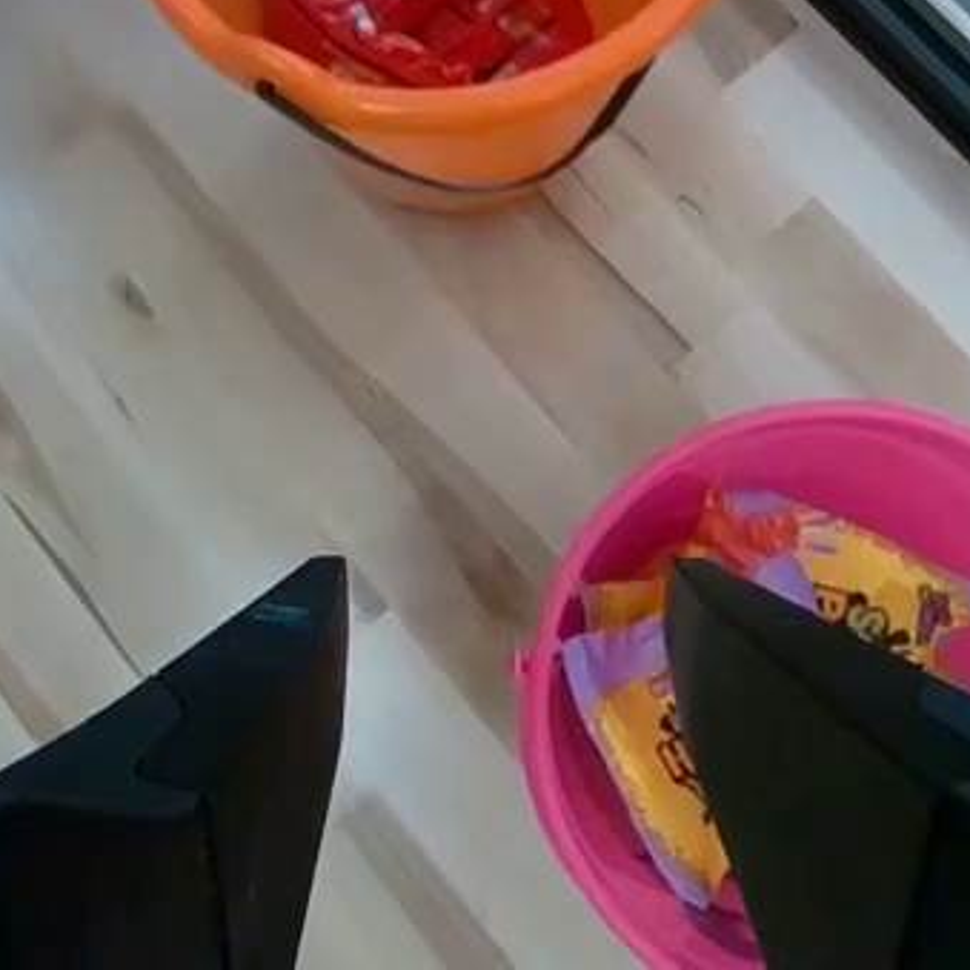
Question: In which vertical direction within the image would the gripper move away from the orange bucket at pixel [450, 150]? Return JSON.
Answer: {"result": "down"}

Question: If we drive the gripper forward 90 millimetres, do the fingertips stop short of the point where they'd be even with the orange bucket at pixel [450, 150]? Return JSON.
Answer: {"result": true}

